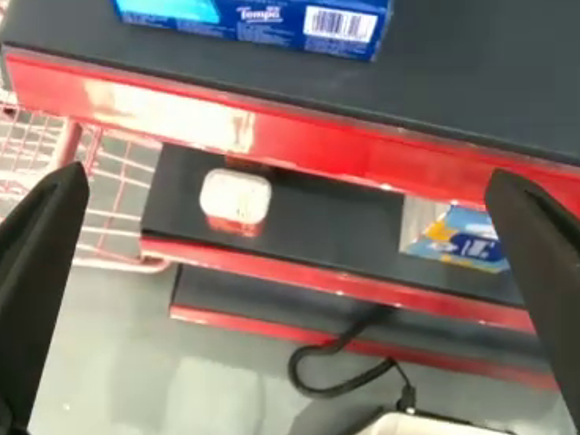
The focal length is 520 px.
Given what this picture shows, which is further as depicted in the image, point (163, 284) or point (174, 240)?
point (163, 284)

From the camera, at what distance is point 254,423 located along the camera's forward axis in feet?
3.933

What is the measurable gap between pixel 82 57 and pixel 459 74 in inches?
9.47

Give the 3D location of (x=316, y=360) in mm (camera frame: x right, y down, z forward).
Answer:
(54, 332, 1230)

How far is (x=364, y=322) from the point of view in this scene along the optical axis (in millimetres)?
1116

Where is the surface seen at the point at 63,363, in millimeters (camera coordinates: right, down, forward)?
(-538, 345, 1196)

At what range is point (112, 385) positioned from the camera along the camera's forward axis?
1196 mm

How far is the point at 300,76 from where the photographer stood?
32.7 centimetres

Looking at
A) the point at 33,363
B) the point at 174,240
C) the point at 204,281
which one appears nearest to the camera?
the point at 33,363

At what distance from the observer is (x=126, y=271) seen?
1.249m

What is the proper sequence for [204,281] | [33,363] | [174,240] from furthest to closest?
[204,281], [174,240], [33,363]

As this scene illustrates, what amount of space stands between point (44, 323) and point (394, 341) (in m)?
1.078

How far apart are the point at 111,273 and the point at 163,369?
26.2 cm

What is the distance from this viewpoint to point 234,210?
66.4 centimetres

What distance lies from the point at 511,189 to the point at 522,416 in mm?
1244

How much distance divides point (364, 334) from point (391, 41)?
2.830 ft

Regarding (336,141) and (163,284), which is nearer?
(336,141)

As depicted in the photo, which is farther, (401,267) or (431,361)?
(431,361)

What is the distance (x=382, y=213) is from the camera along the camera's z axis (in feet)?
2.498

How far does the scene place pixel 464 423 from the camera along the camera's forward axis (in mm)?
1008

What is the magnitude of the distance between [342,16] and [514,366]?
40.48 inches

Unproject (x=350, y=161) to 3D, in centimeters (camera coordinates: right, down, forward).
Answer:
(3.7, -3.6, 33.7)

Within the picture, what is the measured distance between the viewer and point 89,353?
120.5cm
